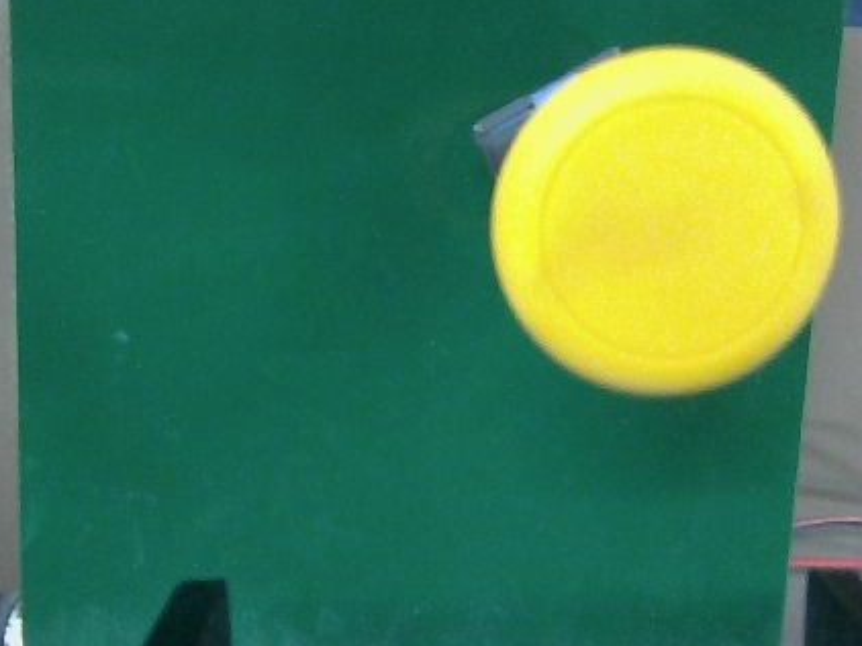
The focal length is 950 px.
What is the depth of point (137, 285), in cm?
17.2
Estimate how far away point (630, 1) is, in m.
0.170
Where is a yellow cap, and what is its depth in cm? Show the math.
Location: (666, 207)
Endpoints: (493, 220), (838, 220)
Size in the image = 838 - 493 = 345 px
Physical size ~ 5.0 cm
Depth = focal length * physical size / size in the image = 950 * 5.0 / 345 = 13.8 cm
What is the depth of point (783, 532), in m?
0.185
